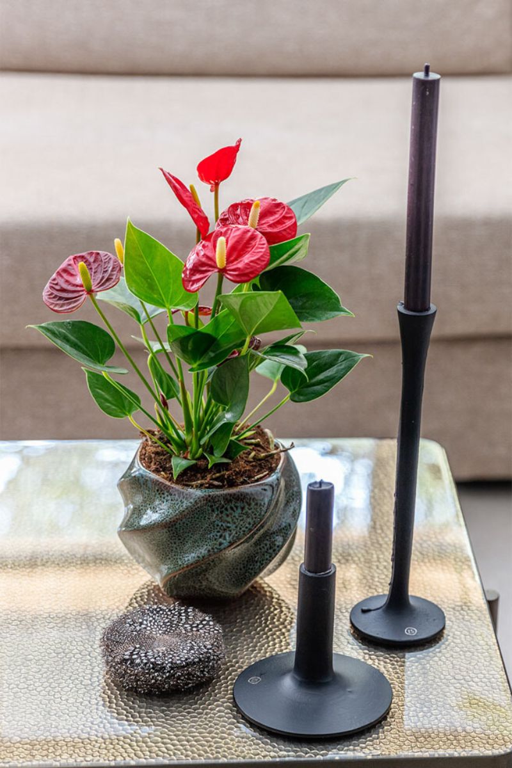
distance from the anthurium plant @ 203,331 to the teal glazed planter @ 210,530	0.17 m
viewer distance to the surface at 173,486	1.30 m
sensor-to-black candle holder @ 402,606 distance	1.35 m
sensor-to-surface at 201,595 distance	1.36 m
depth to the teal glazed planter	1.30 m
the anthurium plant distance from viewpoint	1.23 m
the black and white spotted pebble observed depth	1.25 m
